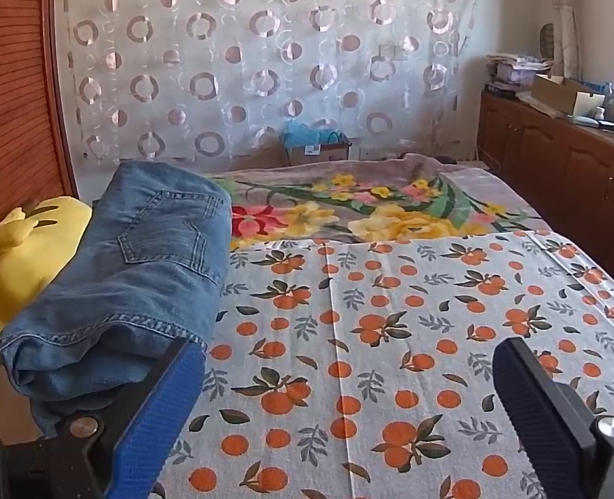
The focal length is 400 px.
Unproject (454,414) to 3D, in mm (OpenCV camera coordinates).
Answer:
(117, 134, 292)

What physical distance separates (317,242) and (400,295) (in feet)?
0.477

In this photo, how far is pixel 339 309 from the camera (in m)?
0.413

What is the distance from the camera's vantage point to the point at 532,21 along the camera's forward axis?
73.81 inches

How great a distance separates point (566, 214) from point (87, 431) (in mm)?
1941

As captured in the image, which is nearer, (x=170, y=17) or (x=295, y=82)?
(x=170, y=17)

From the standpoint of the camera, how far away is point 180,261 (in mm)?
319

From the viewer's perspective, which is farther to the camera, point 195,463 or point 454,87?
point 454,87

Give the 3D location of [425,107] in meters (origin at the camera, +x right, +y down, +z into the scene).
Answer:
(0.649, -0.791, 2.089)

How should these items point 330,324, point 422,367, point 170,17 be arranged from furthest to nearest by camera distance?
point 170,17
point 330,324
point 422,367

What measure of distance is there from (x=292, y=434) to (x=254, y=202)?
3.329ft

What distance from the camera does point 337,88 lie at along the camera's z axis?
2.019 m

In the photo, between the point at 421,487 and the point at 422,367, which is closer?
the point at 421,487

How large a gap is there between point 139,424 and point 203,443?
235 millimetres

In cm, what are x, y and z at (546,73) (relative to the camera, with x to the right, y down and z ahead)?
(129.2, -97.2, 178.2)

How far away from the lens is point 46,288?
0.301 meters

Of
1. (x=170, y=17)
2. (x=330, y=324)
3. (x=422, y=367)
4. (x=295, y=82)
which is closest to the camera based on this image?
(x=422, y=367)

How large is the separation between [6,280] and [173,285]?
0.535 meters

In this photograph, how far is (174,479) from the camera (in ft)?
0.816

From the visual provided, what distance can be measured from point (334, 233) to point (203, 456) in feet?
2.791

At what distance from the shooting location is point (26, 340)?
232 millimetres

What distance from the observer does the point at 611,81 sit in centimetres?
147.9

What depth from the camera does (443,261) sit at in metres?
0.487
